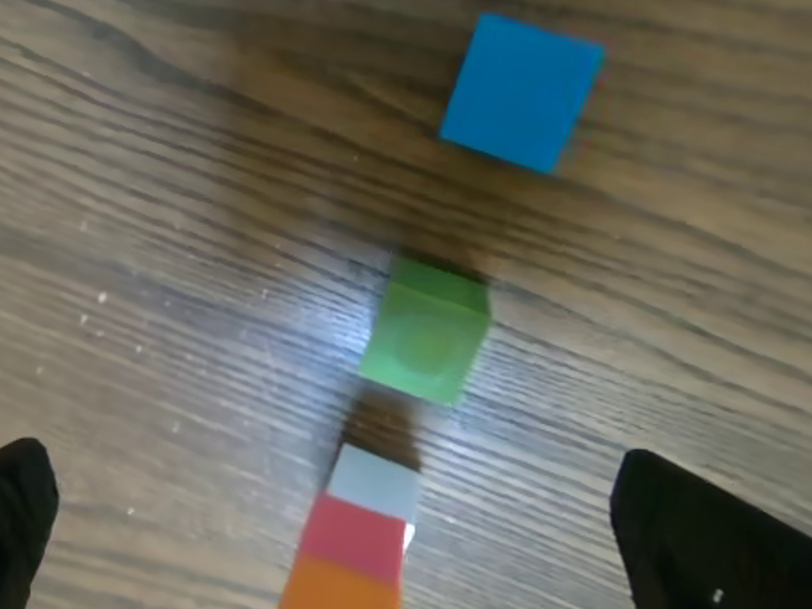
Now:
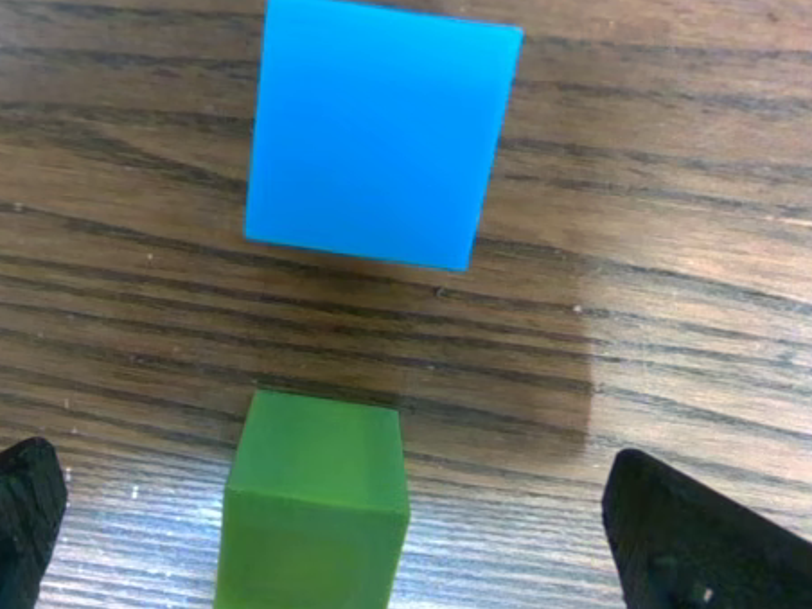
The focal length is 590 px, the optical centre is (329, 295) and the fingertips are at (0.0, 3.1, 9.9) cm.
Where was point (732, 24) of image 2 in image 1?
[739, 72]
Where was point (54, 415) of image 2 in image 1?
[267, 252]
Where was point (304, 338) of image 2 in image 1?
[438, 227]
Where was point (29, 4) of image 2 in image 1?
[330, 1]
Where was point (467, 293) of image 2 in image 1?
[547, 215]
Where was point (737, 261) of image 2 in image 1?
[726, 223]
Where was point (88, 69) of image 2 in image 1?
[353, 41]
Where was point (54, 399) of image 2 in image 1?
[271, 242]
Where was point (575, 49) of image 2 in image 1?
[640, 73]
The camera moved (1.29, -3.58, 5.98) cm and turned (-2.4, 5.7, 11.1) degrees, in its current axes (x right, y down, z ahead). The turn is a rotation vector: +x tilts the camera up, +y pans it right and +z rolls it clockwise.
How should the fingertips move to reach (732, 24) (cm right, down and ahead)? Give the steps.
Same point in image 1: (739, 72)
Lens distortion: small
Corrected for the turn = (739, 72) rotated by (2.4, -5.7, -11.1) degrees = (615, -10)
Parallax in x = 615 - 732 = -117 px
Pixels from centre = 615 - 329 = 286 px
Depth = (focal length * move right - pixels from centre * move ahead) / parallax = (590 * 1.29 - 286 * 5.98) / (-117) = (761.1 - 1710.28) / (-117) = -949.18 / (-117) = 8.1 cm
Right of the camera = (x - centre x) * depth / focal length = (732 - 329) * 8.1 / 590 = 5.5 cm
Down from the camera = (y - centre y) * depth / focal length = (24 - 295) * 8.1 / 590 = -3.7 cm
Offset = (right, down, depth) - fingertips = (5.5, -3.7, 8.1) - (0.0, 3.1, 9.9) = (5.5, -6.8, -1.8) cm
Between the fingers? no
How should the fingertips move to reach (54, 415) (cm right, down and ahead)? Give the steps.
Same point in image 1: (267, 252)
Lens distortion: small
Corrected for the turn = (267, 252) rotated by (2.4, -5.7, -11.1) degrees = (197, 245)
Parallax in y = 245 - 415 = -170 px
Pixels from centre = 245 - 295 = -50 px
Depth = (focal length * move down - pixels from centre * move ahead) / parallax = (590 * (-3.58) - (-50) * 5.98) / (-170) = (-2112.2 - (-299)) / (-170) = -1813.2 / (-170) = 10.7 cm
Right of the camera = (x - centre x) * depth / focal length = (54 - 329) * 10.7 / 590 = -5.0 cm
Down from the camera = (y - centre y) * depth / focal length = (415 - 295) * 10.7 / 590 = 2.2 cm
Offset = (right, down, depth) - fingertips = (-5.0, 2.2, 10.7) - (0.0, 3.1, 9.9) = (-5.0, -0.9, 0.8) cm
Between the fingers? no
